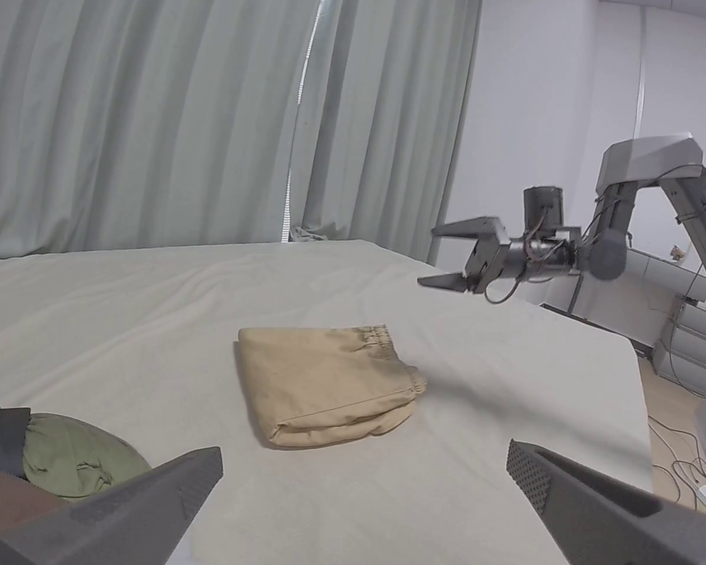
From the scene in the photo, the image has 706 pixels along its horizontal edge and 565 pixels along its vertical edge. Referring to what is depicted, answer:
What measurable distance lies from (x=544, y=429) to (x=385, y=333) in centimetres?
31.2

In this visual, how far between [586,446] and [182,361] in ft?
2.147

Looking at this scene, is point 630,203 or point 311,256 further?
point 311,256

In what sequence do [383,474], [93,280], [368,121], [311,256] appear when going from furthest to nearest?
[368,121] > [311,256] > [93,280] > [383,474]

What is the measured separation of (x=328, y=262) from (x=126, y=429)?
94.6 centimetres

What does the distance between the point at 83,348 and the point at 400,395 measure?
0.501 m

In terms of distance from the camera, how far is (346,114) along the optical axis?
4.585 ft

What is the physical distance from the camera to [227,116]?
1064mm

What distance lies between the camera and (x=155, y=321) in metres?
0.522

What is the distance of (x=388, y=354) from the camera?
47.7 cm

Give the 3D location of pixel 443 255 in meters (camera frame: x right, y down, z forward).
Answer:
(0.693, -0.214, 2.280)

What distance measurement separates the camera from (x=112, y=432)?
0.895 feet

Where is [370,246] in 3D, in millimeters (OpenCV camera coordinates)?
(100, -205, 1710)

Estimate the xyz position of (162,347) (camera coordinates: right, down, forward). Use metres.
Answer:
(-0.318, 0.105, 0.453)

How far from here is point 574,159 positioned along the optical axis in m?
1.848

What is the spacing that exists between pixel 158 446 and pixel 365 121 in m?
1.626

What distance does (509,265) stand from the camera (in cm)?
36.6

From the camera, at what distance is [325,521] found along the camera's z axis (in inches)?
9.55

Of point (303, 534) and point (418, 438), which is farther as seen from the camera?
point (418, 438)

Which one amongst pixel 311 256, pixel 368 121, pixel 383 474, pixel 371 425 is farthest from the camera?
pixel 368 121

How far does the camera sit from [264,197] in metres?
1.311

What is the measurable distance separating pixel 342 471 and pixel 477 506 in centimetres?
16.0

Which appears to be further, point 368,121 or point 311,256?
point 368,121
